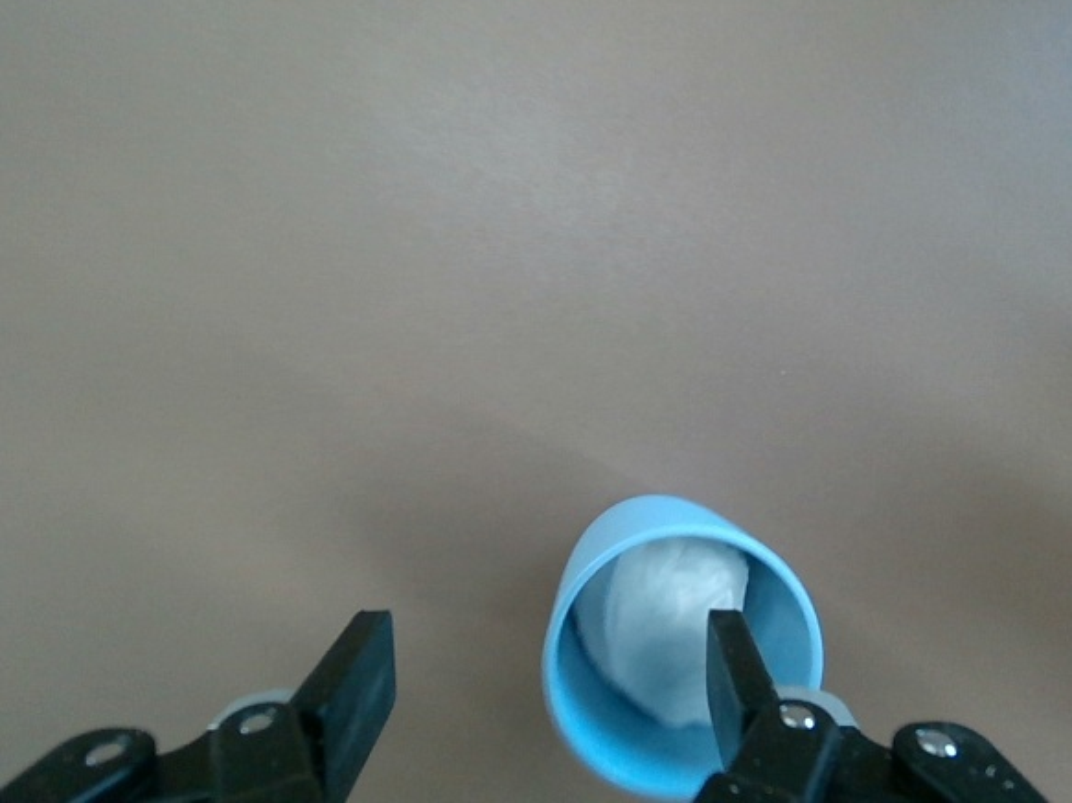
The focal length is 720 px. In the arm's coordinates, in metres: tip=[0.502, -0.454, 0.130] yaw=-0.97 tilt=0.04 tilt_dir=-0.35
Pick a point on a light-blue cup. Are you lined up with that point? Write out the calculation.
Light-blue cup: at (651, 757)
Spot straight below the gripper: (559, 497)
Gap right in the image ≈ 0.028 m
Gap up in the image ≈ -0.058 m
Image right, in the arm's axes = (cos(yaw), sin(yaw)) = (cos(-0.97), sin(-0.97)) = (0.565, -0.825)
Image up, in the arm's axes = (-sin(yaw), cos(yaw)) = (0.825, 0.565)
Move = gap right × image right + gap up × image up = 0.028 × (0.565, -0.825) + (-0.058) × (0.825, 0.565) = (-0.032, -0.056) m
Goal = tip + move = (0.502, -0.454) + (-0.032, -0.056) = (0.470, -0.510) m
Length of the move = √((-0.032)² + (-0.056)²) = 0.064 m
Lined up (within 0.02 m)? 0.064 ≥ 0.02, so no
